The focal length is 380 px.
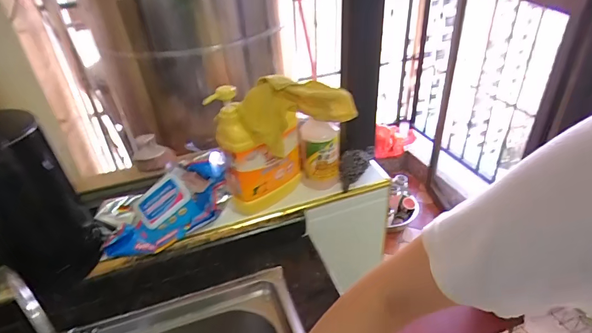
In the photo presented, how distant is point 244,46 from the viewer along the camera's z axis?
0.982 m

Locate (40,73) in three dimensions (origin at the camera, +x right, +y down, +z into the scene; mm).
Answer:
(-1204, -441, 1811)

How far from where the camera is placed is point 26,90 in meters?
0.768

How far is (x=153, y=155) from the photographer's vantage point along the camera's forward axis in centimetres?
88.2

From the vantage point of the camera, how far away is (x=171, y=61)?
95.0 cm

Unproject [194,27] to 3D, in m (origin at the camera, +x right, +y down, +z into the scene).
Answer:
(-0.258, -0.354, 0.974)

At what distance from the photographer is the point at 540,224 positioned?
0.229 m

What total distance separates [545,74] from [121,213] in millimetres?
1910

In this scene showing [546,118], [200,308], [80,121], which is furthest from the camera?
[80,121]

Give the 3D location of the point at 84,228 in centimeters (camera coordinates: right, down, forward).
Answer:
(-35.7, 10.4, 64.9)

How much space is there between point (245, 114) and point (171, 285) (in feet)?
1.127

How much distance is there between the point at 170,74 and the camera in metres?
0.988

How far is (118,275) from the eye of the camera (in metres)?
0.657

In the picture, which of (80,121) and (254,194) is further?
(80,121)

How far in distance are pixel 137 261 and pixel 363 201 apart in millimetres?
447

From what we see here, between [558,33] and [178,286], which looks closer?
[178,286]

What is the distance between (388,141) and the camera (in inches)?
99.27

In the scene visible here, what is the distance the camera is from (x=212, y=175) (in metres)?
0.688

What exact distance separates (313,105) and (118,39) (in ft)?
1.807

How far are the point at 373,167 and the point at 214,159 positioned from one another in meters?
0.335

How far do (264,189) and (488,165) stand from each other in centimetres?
180.1

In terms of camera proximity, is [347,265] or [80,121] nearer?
[347,265]

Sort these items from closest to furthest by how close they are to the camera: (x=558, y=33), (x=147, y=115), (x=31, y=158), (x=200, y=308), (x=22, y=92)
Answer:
(x=31, y=158)
(x=200, y=308)
(x=22, y=92)
(x=147, y=115)
(x=558, y=33)
